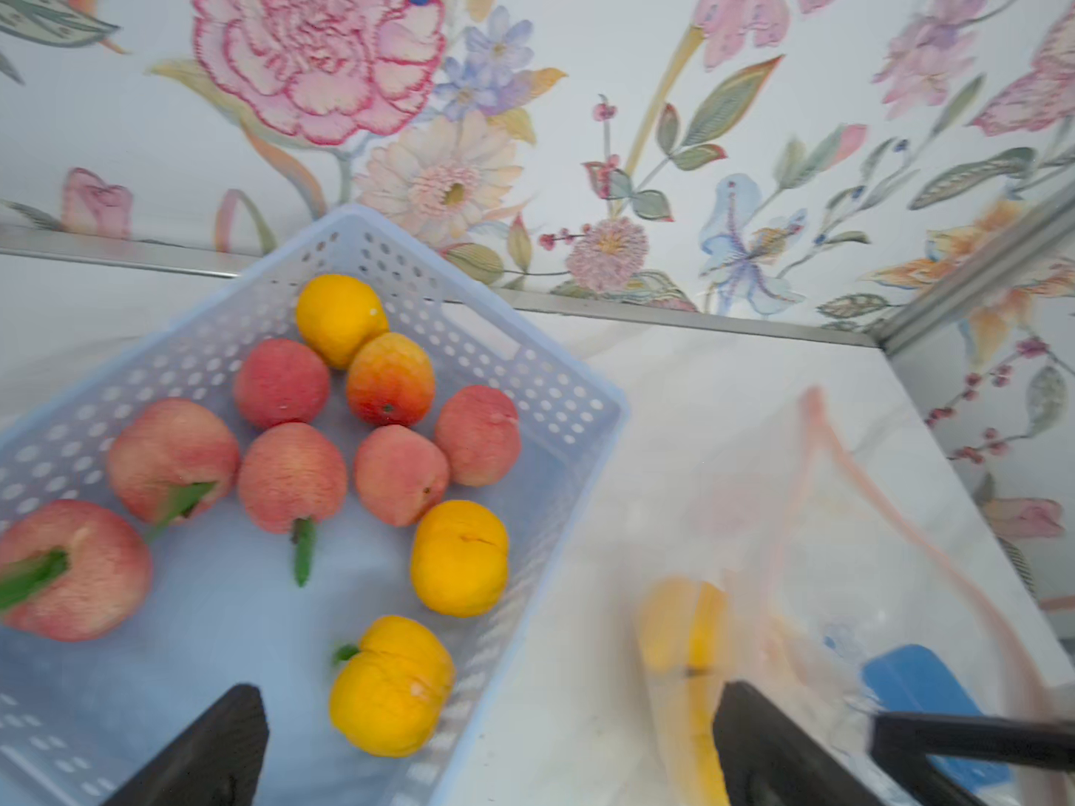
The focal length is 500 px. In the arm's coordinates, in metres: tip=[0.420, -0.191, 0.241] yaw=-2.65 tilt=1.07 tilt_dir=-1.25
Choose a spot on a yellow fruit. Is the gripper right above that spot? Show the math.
Yellow fruit: at (393, 682)
Going straight down, the gripper lands at: (385, 750)
Offset right in the image ≈ -0.001 m
Offset up in the image ≈ 0.026 m
Image right, in the arm's axes = (cos(yaw), sin(yaw)) = (cos(-2.65), sin(-2.65)) = (-0.882, -0.472)
Image up, in the arm's axes = (-sin(yaw), cos(yaw)) = (0.472, -0.882)
Move = offset right × image right + offset up × image up = -0.001 × (-0.882, -0.472) + 0.026 × (0.472, -0.882) = (0.013, -0.022) m
Target = tip + move = (0.420, -0.191) + (0.013, -0.022) = (0.433, -0.213) m
Length of the move = √(0.013² + (-0.022)²) = 0.026 m
Lined up (within 0.02 m)? 0.026 ≥ 0.02, so no
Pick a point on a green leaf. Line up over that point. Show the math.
Green leaf: at (38, 571)
Going straight down, the gripper lands at: (385, 750)
Offset right in the image ≈ -0.162 m
Offset up in the image ≈ 0.063 m
Image right, in the arm's axes = (cos(yaw), sin(yaw)) = (cos(-2.65), sin(-2.65)) = (-0.882, -0.472)
Image up, in the arm's axes = (-sin(yaw), cos(yaw)) = (0.472, -0.882)
Move = offset right × image right + offset up × image up = -0.162 × (-0.882, -0.472) + 0.063 × (0.472, -0.882) = (0.173, 0.021) m
Target = tip + move = (0.420, -0.191) + (0.173, 0.021) = (0.593, -0.170) m
Length of the move = √(0.173² + 0.021²) = 0.174 m
Lined up before moving (within 0.02 m)? 0.174 ≥ 0.02, so no
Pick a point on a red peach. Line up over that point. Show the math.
Red peach: at (280, 383)
Going straight down, the gripper lands at: (385, 750)
Offset right in the image ≈ -0.086 m
Offset up in the image ≈ 0.183 m
Image right, in the arm's axes = (cos(yaw), sin(yaw)) = (cos(-2.65), sin(-2.65)) = (-0.882, -0.472)
Image up, in the arm's axes = (-sin(yaw), cos(yaw)) = (0.472, -0.882)
Move = offset right × image right + offset up × image up = -0.086 × (-0.882, -0.472) + 0.183 × (0.472, -0.882) = (0.162, -0.121) m
Target = tip + move = (0.420, -0.191) + (0.162, -0.121) = (0.582, -0.312) m
Length of the move = √(0.162² + (-0.121)²) = 0.202 m
Lined up before moving (within 0.02 m)? 0.202 ≥ 0.02, so no
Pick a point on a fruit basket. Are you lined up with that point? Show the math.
Fruit basket: at (34, 719)
Going straight down, the gripper lands at: (385, 750)
Offset right in the image ≈ -0.159 m
Offset up in the image ≈ 0.012 m
Image right, in the arm's axes = (cos(yaw), sin(yaw)) = (cos(-2.65), sin(-2.65)) = (-0.882, -0.472)
Image up, in the arm's axes = (-sin(yaw), cos(yaw)) = (0.472, -0.882)
Move = offset right × image right + offset up × image up = -0.159 × (-0.882, -0.472) + 0.012 × (0.472, -0.882) = (0.146, 0.064) m
Target = tip + move = (0.420, -0.191) + (0.146, 0.064) = (0.566, -0.127) m
Length of the move = √(0.146² + 0.064²) = 0.159 m
Lined up (within 0.02 m)? 0.159 ≥ 0.02, so no
